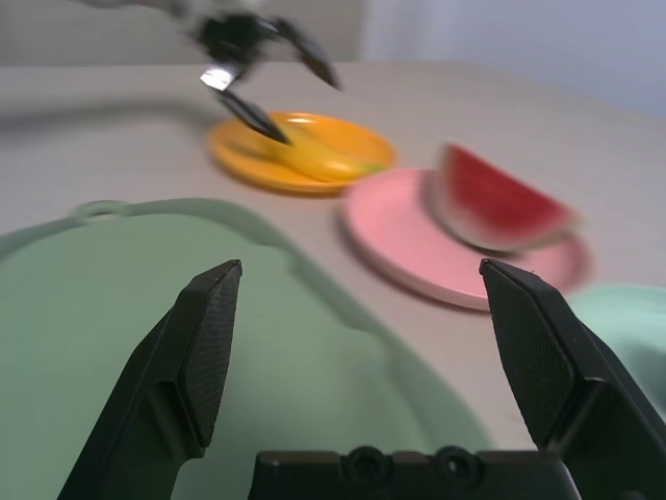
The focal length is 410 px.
point-to-point distance point (630, 449)–point (579, 364) (mm): 15
d(point (310, 53), point (176, 331)) (mm): 388
sensor-to-point (579, 364) distance (mm): 77
point (527, 397) depth (from camera) (mm): 95
point (156, 460) to point (527, 397) dist (mm): 81
